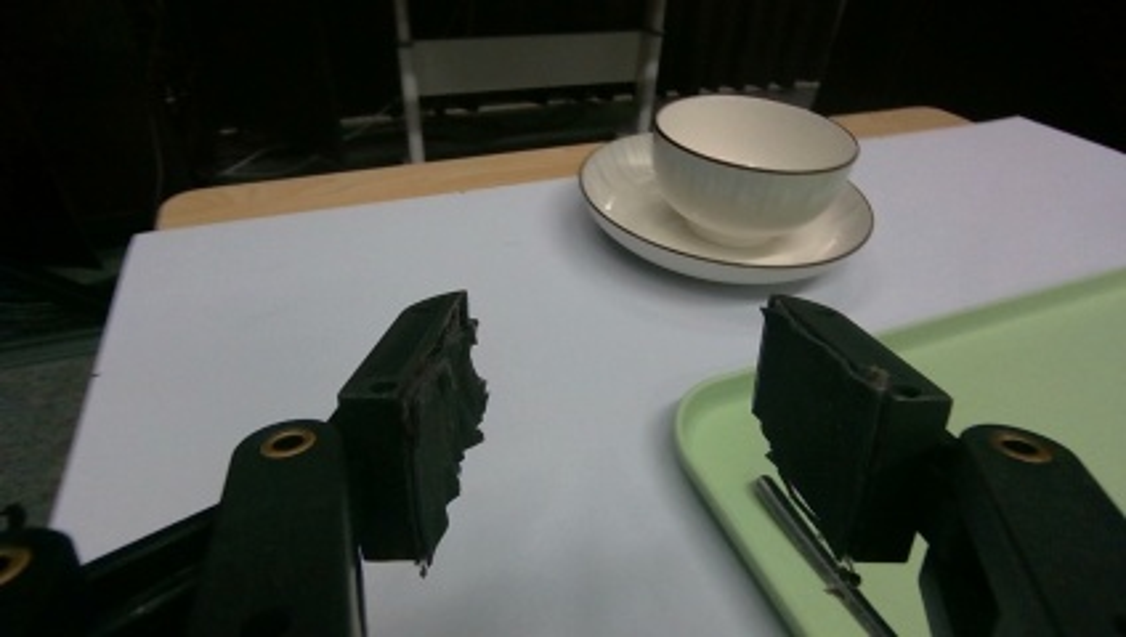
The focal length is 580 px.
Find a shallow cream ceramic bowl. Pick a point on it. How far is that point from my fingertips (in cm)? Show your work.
Where the fingertips would meet: pixel (615, 351), depth ≈ 11.2 cm
Shallow cream ceramic bowl: pixel (760, 203), depth ≈ 30.2 cm
Ahead = object depth - fingertip depth = 30.2 - 11.2 = 19.0 cm
Right of the fingertips ≈ 9.5 cm
Down from the fingertips ≈ -6.7 cm
Distance = √(ahead² + right² + down²) = √(19.0² + 9.5² + (-6.7)²) = 22.3 cm
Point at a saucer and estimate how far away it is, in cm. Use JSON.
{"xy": [829, 245], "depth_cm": 33.8}
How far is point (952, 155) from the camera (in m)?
0.506
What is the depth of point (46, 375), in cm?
109.7
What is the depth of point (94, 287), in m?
1.194
